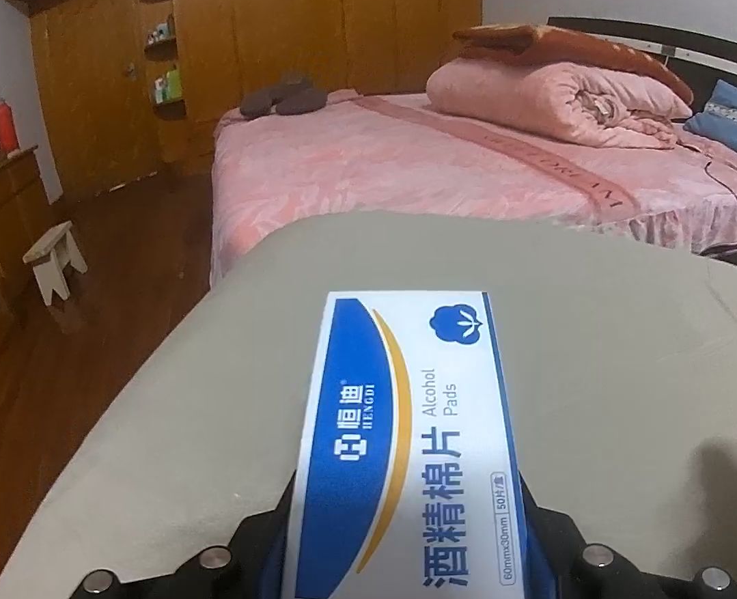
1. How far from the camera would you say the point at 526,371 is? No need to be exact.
0.22 metres
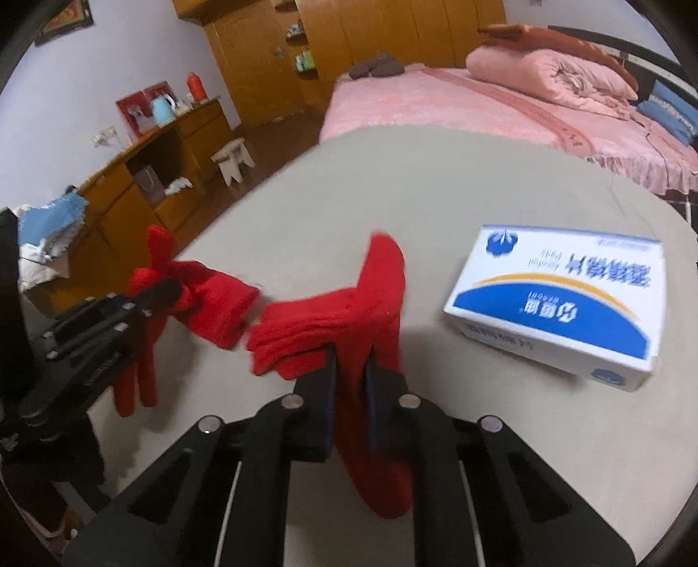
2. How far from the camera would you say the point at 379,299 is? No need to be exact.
0.14 metres
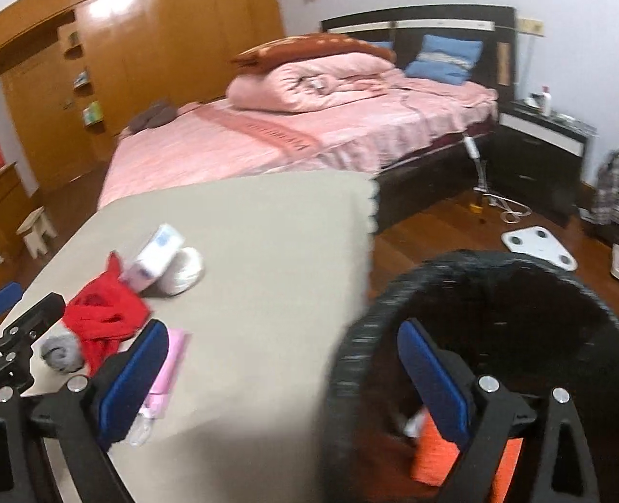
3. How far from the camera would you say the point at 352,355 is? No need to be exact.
0.20 metres
